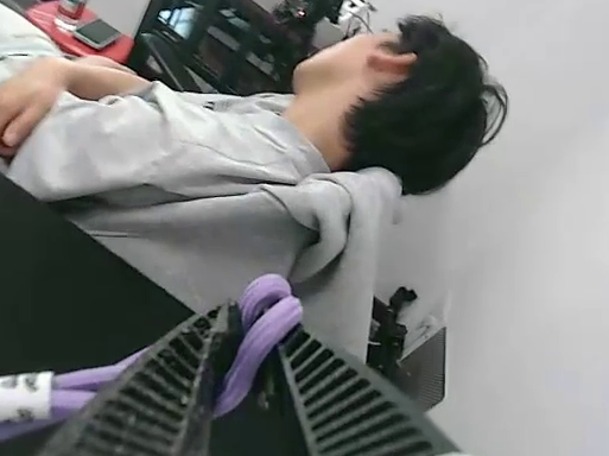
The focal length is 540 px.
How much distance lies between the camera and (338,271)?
0.628 metres

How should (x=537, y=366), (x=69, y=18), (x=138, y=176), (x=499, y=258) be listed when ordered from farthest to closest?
(x=69, y=18) > (x=499, y=258) > (x=537, y=366) > (x=138, y=176)

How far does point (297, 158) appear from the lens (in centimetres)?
64.4

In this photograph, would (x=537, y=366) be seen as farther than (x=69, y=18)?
No

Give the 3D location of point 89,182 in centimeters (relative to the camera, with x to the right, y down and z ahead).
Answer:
(-22.1, -4.7, 55.0)

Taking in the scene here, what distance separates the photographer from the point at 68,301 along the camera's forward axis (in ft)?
1.504

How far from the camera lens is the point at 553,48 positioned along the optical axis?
1340 millimetres

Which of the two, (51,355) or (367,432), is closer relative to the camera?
(367,432)

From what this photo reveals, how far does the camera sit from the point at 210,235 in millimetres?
566

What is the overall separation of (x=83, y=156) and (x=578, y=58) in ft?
3.767

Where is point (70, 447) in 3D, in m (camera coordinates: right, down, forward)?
(-0.035, 0.033, 0.081)

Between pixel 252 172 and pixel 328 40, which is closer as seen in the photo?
pixel 252 172

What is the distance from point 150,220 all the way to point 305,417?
1.622ft

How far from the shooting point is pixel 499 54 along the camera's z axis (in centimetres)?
147.7

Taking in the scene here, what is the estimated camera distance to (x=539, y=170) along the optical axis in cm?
119.8

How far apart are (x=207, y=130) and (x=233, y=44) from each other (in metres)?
0.909

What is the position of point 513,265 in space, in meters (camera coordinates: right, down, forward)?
(0.413, 0.074, 1.081)

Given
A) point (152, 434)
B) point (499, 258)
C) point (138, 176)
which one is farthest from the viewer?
point (499, 258)

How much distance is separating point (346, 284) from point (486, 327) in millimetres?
524

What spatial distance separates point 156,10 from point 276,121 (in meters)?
0.933

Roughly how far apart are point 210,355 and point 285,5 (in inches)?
52.39

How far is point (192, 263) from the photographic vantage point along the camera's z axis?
22.55 inches

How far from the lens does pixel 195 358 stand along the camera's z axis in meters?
0.107
